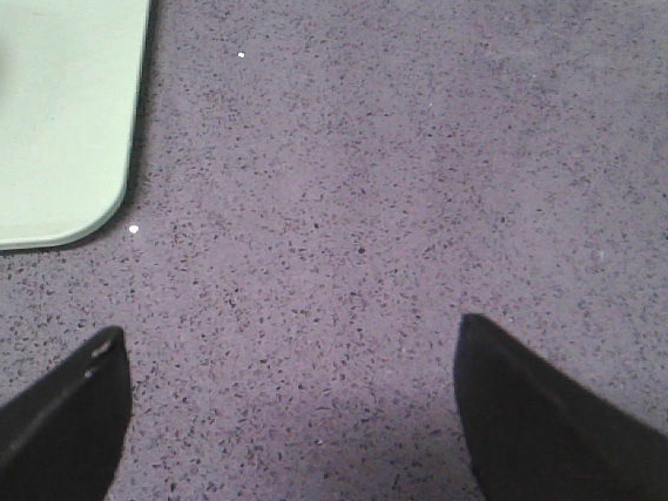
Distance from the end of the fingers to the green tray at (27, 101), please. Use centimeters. 30.9
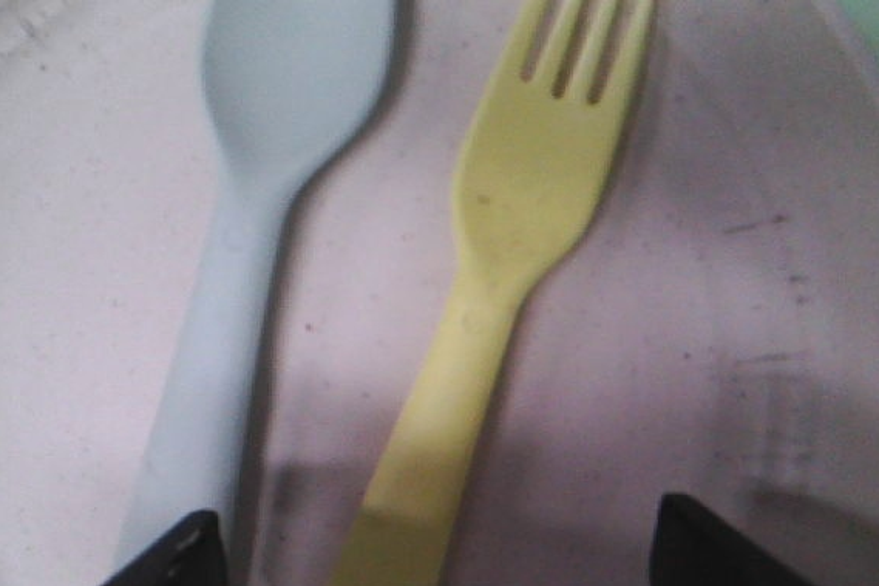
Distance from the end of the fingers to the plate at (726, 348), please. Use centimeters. 6.2
